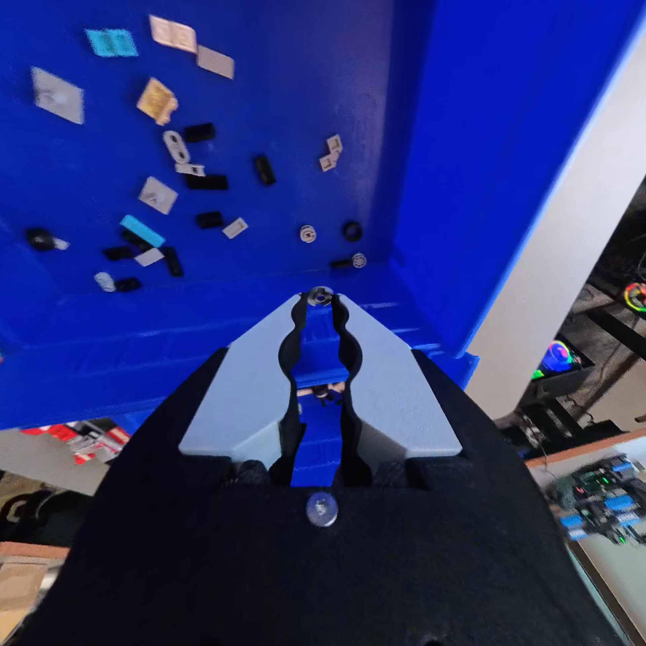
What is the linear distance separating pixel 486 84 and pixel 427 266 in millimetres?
95

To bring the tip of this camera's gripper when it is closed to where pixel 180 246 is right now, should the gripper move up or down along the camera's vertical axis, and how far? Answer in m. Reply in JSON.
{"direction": "up", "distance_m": 0.041}

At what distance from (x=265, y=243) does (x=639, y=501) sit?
214.3cm

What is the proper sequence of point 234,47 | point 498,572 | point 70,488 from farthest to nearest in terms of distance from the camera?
point 70,488 → point 234,47 → point 498,572

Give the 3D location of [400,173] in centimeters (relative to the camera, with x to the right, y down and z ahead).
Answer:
(5.4, -10.4, 18.9)

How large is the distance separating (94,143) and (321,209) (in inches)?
5.28

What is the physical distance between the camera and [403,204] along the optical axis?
20.2 cm

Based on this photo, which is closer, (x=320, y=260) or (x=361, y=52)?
(x=361, y=52)

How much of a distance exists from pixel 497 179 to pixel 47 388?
0.27 metres

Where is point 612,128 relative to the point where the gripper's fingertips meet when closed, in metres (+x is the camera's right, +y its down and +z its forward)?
(0.209, -0.125, 0.042)

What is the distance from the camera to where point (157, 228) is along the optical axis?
185 millimetres

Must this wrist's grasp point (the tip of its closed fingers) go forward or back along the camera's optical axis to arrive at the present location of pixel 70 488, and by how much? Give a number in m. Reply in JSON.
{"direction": "forward", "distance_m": 0.270}

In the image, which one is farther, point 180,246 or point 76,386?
point 180,246

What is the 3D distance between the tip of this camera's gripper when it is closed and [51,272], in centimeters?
19.5

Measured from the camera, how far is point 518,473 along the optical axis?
61 mm

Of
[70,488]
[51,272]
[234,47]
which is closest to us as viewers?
[234,47]

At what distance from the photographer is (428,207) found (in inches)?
6.89

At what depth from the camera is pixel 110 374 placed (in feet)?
0.54

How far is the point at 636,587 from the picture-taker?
9.861 ft

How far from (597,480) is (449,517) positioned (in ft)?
7.14

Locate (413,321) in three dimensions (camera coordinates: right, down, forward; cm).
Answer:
(6.5, -0.1, 19.5)

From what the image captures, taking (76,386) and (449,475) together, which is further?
(76,386)

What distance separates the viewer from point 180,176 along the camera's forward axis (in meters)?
0.17

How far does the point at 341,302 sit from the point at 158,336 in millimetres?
135

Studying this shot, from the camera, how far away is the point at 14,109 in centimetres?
13.4

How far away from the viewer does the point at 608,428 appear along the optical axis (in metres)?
1.39

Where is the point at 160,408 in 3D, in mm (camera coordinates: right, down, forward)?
(-44, 23, 73)
